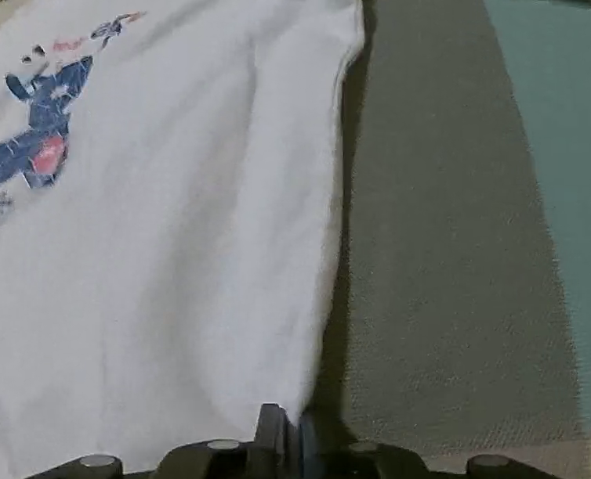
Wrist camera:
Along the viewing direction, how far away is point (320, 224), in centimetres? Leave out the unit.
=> 19.3
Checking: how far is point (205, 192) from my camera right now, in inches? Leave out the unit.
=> 9.0
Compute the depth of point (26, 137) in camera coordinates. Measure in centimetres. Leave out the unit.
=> 33.7
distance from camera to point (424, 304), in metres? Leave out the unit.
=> 0.170
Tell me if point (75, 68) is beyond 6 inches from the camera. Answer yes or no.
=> yes
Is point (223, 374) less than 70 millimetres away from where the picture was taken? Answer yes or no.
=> no
